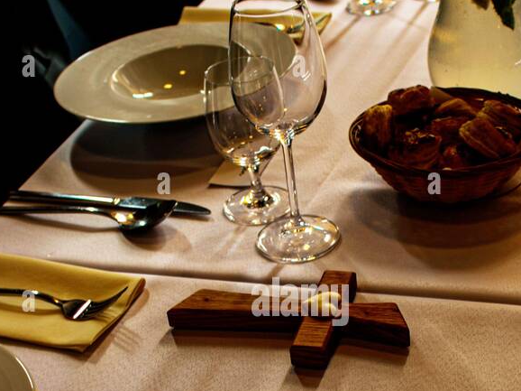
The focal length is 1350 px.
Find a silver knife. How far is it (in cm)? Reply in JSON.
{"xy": [105, 200], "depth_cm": 129.6}
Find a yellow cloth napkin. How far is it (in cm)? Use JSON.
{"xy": [13, 307], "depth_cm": 117.3}
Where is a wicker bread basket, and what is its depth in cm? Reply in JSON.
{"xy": [462, 176], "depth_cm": 116.7}
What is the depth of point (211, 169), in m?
1.354
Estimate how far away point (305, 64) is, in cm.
114.8
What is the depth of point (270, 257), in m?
1.195
